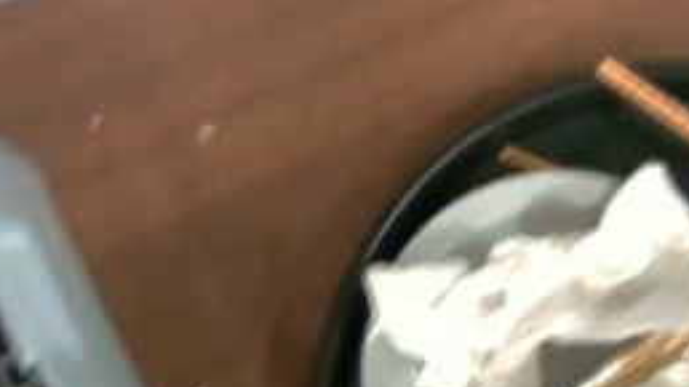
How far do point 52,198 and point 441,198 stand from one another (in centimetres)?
18.7

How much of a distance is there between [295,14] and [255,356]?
6.98 inches

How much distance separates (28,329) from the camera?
1.020 ft

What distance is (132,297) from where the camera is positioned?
16.37 inches

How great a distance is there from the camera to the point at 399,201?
1.318 ft

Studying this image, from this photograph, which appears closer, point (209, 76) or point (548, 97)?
point (548, 97)

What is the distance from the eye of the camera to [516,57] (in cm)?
44.8

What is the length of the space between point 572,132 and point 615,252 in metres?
0.075

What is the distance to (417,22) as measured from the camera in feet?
1.500

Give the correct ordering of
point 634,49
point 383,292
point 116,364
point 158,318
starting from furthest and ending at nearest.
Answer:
1. point 634,49
2. point 158,318
3. point 116,364
4. point 383,292

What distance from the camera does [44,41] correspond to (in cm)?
46.3

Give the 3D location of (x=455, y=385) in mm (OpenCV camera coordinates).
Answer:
(49, 85, 375)

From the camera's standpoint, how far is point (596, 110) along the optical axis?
1.394ft

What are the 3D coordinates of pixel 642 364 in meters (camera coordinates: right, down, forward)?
(0.123, 0.070, 0.343)

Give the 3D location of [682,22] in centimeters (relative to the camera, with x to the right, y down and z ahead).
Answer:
(17.7, -8.9, 45.1)

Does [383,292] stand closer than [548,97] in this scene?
Yes

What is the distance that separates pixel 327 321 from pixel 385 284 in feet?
0.141

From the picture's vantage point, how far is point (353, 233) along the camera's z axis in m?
0.421

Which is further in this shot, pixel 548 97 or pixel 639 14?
pixel 639 14

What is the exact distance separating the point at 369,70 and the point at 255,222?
97 mm

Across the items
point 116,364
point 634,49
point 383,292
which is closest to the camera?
point 383,292

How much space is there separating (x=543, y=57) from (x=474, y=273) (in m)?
0.132

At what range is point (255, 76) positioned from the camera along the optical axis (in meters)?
0.451
